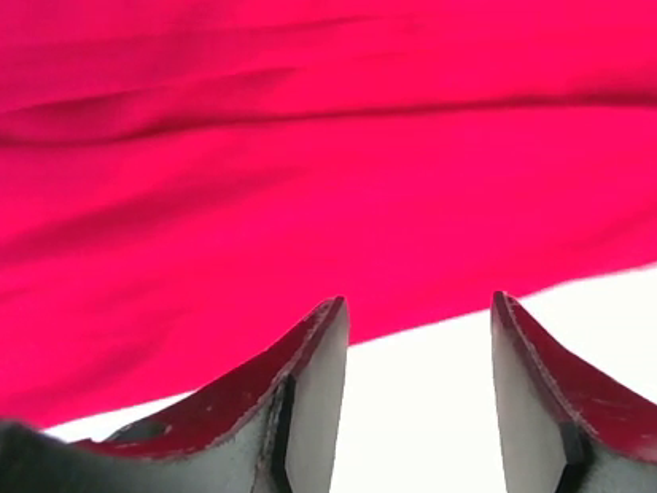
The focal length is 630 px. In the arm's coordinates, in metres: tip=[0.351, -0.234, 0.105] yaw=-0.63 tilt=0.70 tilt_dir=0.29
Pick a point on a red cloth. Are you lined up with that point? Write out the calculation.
Red cloth: at (228, 85)
Where the gripper would land if lowered vertically: (304, 205)
Error right in the image ≈ -0.022 m
Error up in the image ≈ 0.044 m
Image right, in the arm's axes = (cos(yaw), sin(yaw)) = (cos(-0.63), sin(-0.63)) = (0.808, -0.589)
Image up, in the arm's axes = (-sin(yaw), cos(yaw)) = (0.589, 0.808)
Move = error right × image right + error up × image up = -0.022 × (0.808, -0.589) + 0.044 × (0.589, 0.808) = (0.008, 0.049) m
New position = tip + move = (0.351, -0.234) + (0.008, 0.049) = (0.359, -0.185) m
Length of the move = √(0.008² + 0.049²) = 0.050 m
Lined up (within 0.02 m)? 0.050 ≥ 0.02, so no
